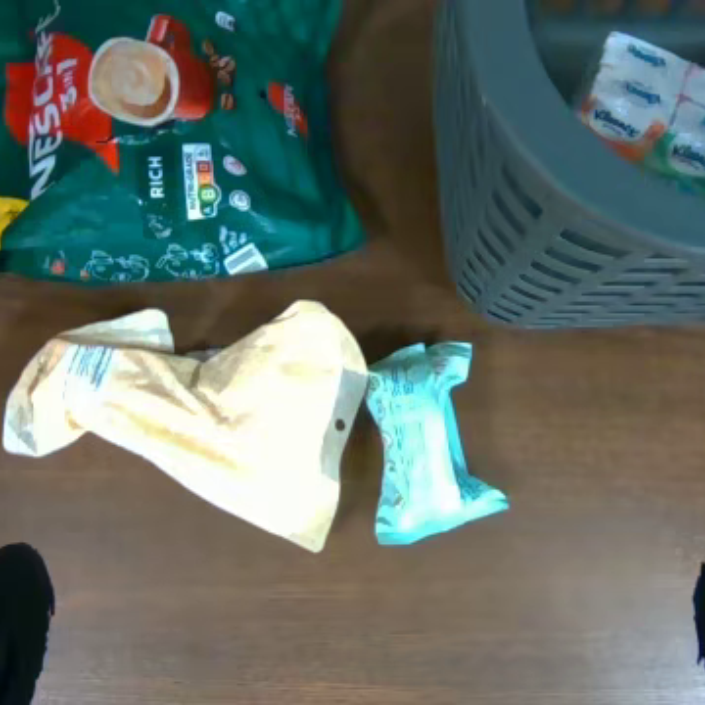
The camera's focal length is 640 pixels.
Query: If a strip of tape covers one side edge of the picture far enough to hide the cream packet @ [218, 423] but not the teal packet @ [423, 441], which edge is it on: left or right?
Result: Left.
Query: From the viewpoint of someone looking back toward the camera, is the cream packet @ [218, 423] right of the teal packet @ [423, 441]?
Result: Yes.
